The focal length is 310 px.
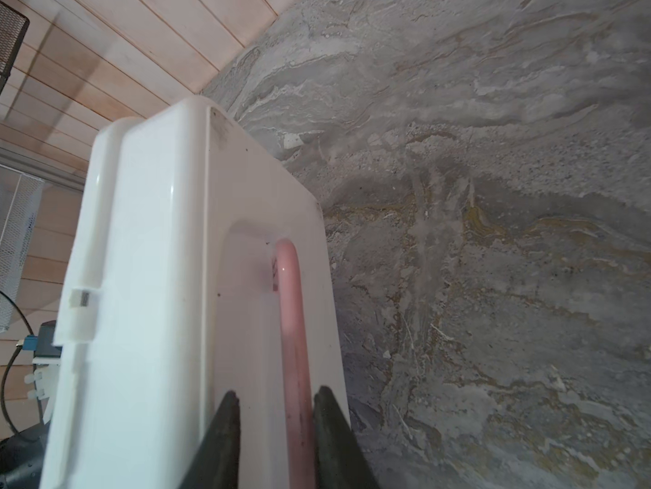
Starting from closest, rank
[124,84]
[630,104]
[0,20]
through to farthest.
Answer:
[630,104] < [0,20] < [124,84]

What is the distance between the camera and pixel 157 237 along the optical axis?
0.099 m

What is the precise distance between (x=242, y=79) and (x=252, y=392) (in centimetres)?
47.5

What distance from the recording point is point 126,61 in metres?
0.497

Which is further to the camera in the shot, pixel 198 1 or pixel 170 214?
pixel 198 1

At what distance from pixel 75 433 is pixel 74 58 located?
0.654 m

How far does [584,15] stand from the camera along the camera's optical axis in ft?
0.802

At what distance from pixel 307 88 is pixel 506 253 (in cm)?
27.8

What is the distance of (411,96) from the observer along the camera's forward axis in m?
0.301

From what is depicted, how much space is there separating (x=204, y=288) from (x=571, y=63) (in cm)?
28.5

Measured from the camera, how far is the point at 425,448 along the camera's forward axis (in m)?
0.237

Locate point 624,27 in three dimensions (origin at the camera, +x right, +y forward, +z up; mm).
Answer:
(189, 232, 131)

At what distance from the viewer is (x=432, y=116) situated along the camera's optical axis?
0.940ft

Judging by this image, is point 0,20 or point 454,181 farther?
point 0,20

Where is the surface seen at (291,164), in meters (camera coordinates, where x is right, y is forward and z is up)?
(-0.044, 0.366, 0.091)

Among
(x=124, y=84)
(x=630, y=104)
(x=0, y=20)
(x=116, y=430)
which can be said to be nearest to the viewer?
(x=116, y=430)

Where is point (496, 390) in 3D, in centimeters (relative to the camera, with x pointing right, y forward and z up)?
(10.7, 22.5, -8.8)

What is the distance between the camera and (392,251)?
0.279 m

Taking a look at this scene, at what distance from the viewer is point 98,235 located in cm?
10.8

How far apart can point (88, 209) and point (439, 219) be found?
0.791 ft

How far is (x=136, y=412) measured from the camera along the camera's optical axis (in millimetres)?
90

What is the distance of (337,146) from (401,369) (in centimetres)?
21.1
